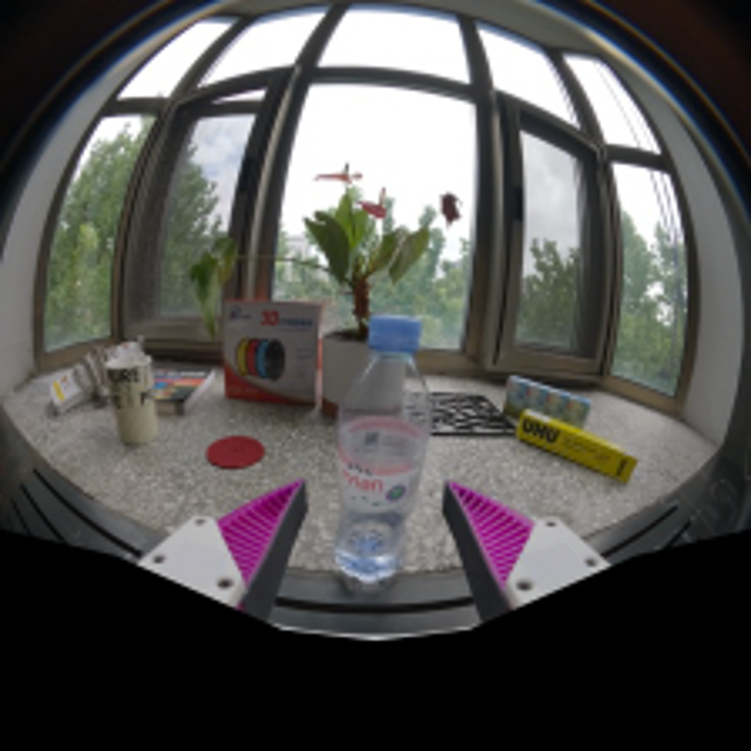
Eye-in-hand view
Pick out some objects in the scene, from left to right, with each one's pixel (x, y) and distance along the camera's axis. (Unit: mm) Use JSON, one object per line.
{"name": "white cup", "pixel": [129, 377], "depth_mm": 306}
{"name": "book", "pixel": [176, 390], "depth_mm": 518}
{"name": "red round coaster", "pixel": [236, 450], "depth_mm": 384}
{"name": "3D printer filament box", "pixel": [269, 347], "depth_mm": 557}
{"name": "potted plant", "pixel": [340, 353], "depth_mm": 507}
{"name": "clear plastic water bottle", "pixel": [383, 420], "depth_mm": 165}
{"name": "black patterned trivet", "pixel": [454, 414], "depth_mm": 610}
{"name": "light blue tissue pack", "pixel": [521, 393], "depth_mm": 590}
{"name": "yellow glue box", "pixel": [574, 444], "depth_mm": 413}

